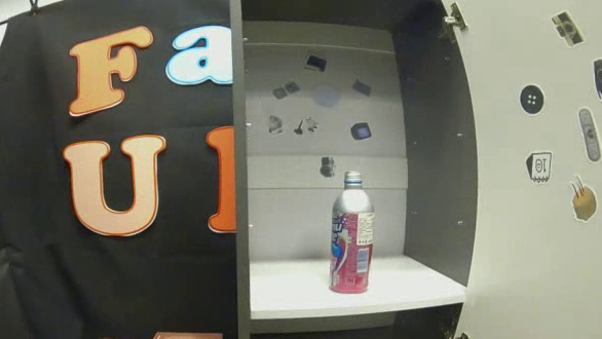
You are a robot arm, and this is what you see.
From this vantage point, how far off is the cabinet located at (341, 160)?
Depth: 73.5 centimeters.
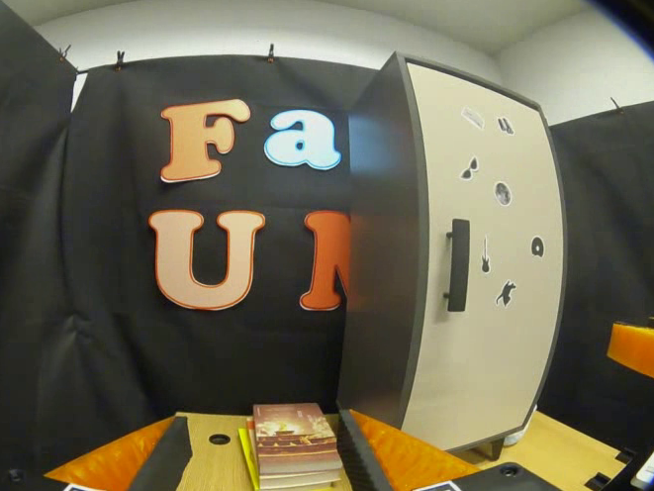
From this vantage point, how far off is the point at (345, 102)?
Depth: 103.3 centimeters.
